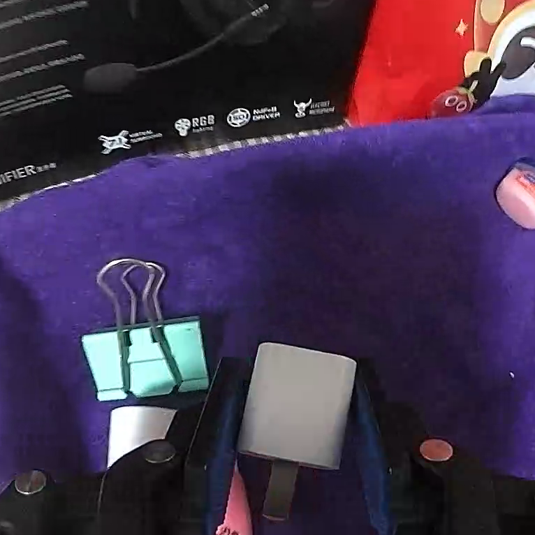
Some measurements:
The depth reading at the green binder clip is 137 mm.
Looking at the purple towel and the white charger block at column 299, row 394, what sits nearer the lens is the white charger block.
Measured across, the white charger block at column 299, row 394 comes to 25 mm.
